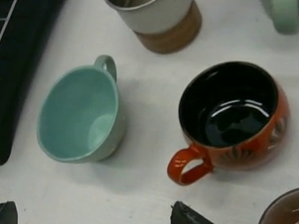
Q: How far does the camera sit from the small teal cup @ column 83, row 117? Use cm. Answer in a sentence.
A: The camera is separated from the small teal cup @ column 83, row 117 by 39.7 centimetres.
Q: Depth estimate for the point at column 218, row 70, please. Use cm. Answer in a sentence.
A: Along the camera's viewing axis, the point at column 218, row 70 is 31.9 centimetres out.
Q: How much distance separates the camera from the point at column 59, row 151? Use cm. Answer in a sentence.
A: The estimated depth of the point at column 59, row 151 from the camera is 35.8 centimetres.
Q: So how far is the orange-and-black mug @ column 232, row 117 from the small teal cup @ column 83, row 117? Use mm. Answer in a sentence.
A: In the real scene, the orange-and-black mug @ column 232, row 117 and the small teal cup @ column 83, row 117 are separated by 148 millimetres, point to point.
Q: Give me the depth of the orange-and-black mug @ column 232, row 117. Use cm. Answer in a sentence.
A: In camera coordinates, the orange-and-black mug @ column 232, row 117 has a depth of 33.7 centimetres.
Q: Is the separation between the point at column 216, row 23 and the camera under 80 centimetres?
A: Yes
